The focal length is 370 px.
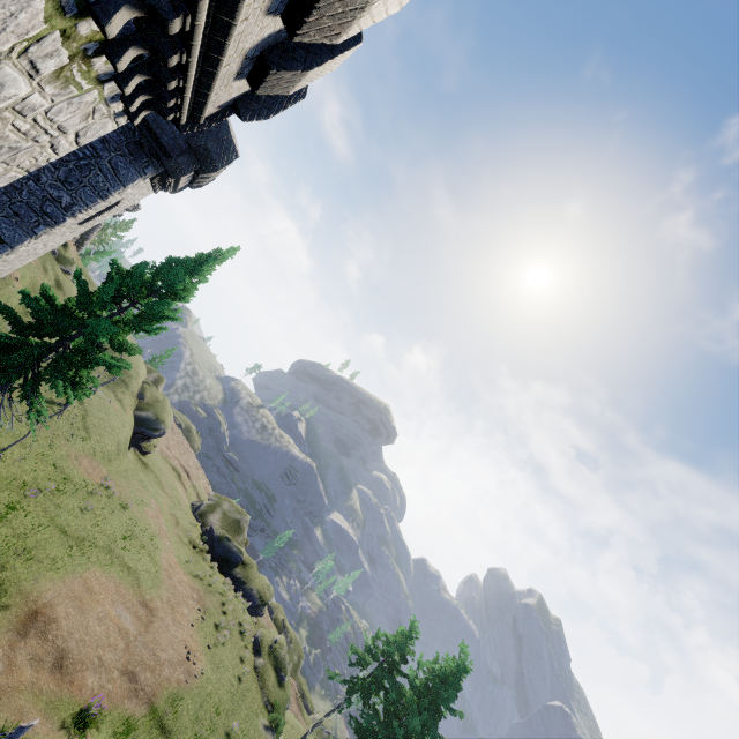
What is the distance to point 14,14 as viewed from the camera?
10.1 feet

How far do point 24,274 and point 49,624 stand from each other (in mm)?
36391

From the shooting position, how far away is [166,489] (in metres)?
45.0

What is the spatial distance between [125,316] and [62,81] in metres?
12.7

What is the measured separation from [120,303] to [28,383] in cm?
458

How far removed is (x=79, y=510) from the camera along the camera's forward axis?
23328 mm

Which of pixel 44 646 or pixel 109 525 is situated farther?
pixel 109 525

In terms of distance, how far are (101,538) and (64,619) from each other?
8059mm

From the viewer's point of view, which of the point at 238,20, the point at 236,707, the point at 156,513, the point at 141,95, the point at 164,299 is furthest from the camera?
the point at 156,513

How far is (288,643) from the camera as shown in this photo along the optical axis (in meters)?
57.6

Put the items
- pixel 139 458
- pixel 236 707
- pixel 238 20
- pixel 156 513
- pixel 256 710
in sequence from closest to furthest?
pixel 238 20
pixel 236 707
pixel 256 710
pixel 156 513
pixel 139 458

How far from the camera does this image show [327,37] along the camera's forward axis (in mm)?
5012

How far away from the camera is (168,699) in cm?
1956

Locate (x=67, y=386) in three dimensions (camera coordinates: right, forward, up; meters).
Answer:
(-11.74, 14.37, -0.65)

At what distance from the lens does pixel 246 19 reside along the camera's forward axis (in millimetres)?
4320

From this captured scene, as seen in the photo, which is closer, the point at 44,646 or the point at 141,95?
the point at 141,95

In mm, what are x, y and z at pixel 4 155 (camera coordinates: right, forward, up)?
(-5571, 5633, 3265)

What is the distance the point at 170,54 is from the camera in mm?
4574

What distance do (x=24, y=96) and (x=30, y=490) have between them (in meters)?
23.1

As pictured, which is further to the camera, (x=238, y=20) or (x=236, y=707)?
(x=236, y=707)

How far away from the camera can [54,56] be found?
156 inches

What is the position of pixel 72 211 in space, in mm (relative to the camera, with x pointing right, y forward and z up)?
(-12297, 15281, 6518)

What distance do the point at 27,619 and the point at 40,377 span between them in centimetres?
1012
